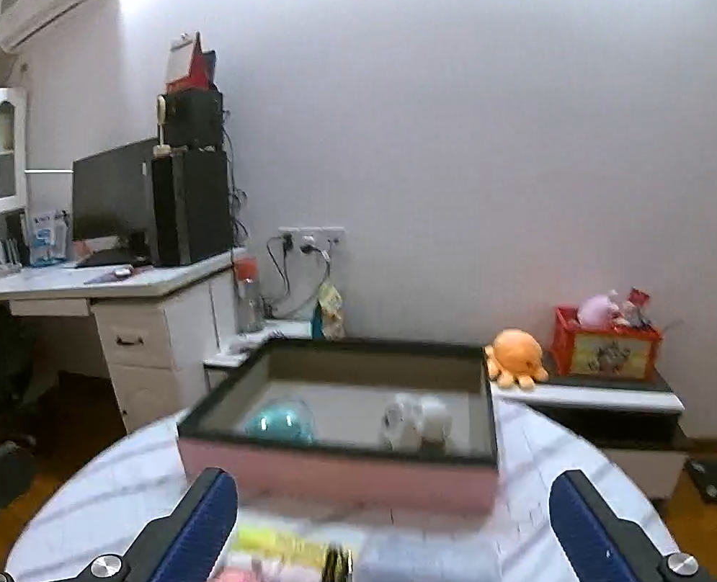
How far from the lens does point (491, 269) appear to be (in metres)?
1.426

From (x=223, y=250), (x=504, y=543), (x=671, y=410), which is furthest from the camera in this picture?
(x=223, y=250)

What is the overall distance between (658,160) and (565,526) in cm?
152.9

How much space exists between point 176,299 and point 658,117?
5.329 ft

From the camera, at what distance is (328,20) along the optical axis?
4.466ft

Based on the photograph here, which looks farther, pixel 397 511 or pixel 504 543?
pixel 397 511

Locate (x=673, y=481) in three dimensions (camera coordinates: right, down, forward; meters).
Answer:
(0.967, 0.552, 1.016)

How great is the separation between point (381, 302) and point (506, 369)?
1.722ft

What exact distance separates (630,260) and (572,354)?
41.5 cm

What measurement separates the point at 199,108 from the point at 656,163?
1.499 metres

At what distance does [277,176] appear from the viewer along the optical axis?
1.540m

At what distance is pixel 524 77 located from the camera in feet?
4.106

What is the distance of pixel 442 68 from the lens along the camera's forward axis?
1314 mm

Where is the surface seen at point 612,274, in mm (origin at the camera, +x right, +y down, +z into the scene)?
(846, -82, 1319)

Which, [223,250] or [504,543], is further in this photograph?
[223,250]

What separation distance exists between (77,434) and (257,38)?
5.988 feet

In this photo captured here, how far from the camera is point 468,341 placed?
149.9 centimetres

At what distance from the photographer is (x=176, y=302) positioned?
1215 millimetres

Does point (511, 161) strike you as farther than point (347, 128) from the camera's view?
No

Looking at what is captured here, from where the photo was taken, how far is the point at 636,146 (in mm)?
1202

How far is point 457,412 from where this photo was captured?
18.65 inches

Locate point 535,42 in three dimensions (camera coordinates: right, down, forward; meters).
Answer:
(0.551, -0.840, 1.210)

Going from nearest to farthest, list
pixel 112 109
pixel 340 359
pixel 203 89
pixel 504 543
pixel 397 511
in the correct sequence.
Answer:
pixel 504 543 → pixel 397 511 → pixel 340 359 → pixel 203 89 → pixel 112 109
